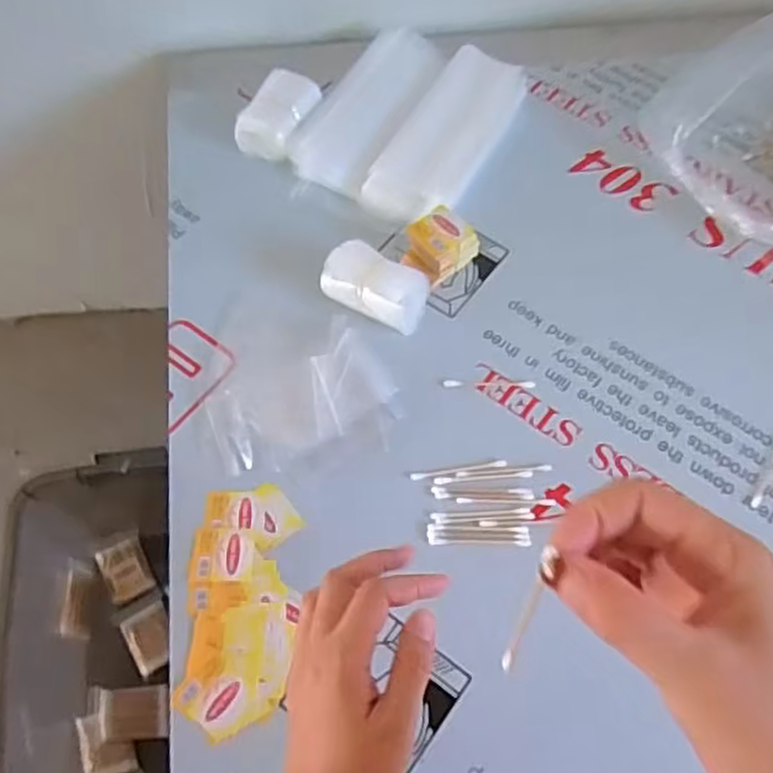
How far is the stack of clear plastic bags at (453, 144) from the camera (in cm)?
68.2
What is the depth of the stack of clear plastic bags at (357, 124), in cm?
69.8
